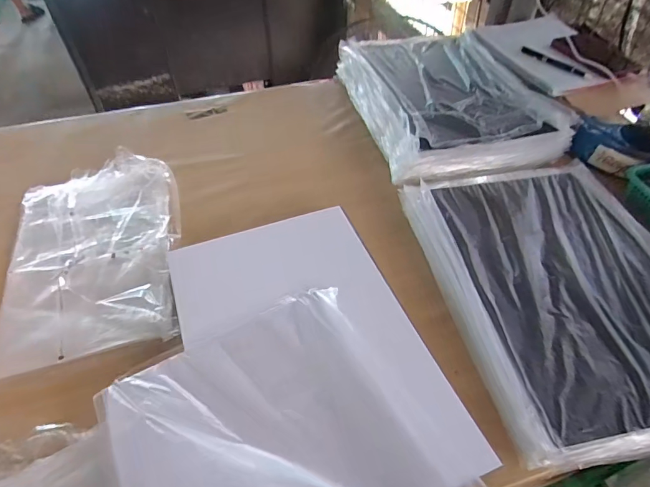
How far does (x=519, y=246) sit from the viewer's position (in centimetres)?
58.6

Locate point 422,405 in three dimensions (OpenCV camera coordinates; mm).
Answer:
(98, 163, 415)

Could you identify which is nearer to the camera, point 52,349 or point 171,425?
point 171,425

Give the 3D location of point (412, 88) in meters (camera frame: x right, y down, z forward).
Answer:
(0.171, -0.304, 0.807)

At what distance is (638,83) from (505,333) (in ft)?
2.143

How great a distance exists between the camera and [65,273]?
1.948ft

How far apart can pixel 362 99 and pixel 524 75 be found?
1.087 ft

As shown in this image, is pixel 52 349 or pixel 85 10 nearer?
pixel 52 349

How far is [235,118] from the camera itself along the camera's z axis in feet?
2.986

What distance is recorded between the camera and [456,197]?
664mm

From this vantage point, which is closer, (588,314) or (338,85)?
(588,314)

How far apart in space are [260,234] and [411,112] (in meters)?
0.365

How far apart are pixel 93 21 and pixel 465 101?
2.416 m

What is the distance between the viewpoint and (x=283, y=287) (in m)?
0.538

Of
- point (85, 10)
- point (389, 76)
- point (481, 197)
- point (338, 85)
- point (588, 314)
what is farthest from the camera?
point (85, 10)

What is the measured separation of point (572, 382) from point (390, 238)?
312 mm

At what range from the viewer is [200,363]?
1.528ft

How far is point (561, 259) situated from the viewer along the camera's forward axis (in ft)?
1.882

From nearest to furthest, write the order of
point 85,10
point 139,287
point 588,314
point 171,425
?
point 171,425, point 588,314, point 139,287, point 85,10

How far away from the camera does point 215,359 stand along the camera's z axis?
1.536ft

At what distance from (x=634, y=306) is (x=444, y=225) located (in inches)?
10.13

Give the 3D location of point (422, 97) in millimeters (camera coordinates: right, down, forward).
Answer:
(188, -281, 792)

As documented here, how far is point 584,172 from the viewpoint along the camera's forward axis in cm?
69.7
